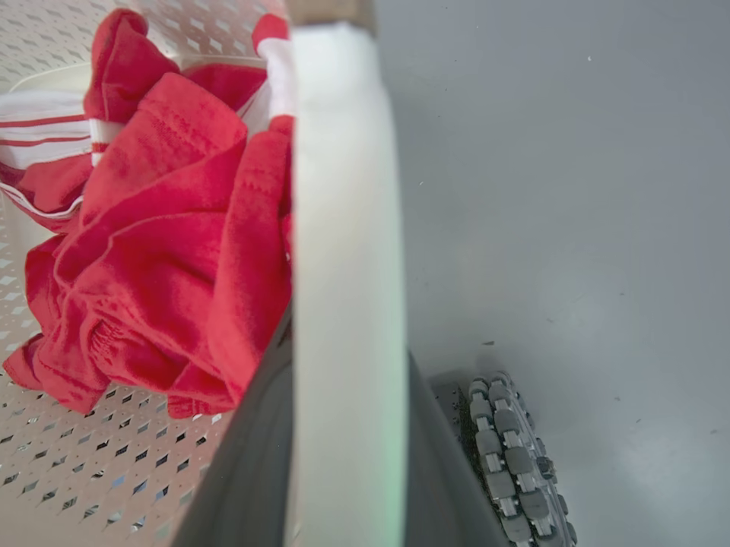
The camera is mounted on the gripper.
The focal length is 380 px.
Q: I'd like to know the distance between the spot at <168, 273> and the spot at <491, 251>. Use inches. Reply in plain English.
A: I'd say 9in.
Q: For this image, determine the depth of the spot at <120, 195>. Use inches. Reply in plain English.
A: I'd say 6in.
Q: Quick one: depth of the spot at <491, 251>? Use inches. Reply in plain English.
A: 11in from the camera.
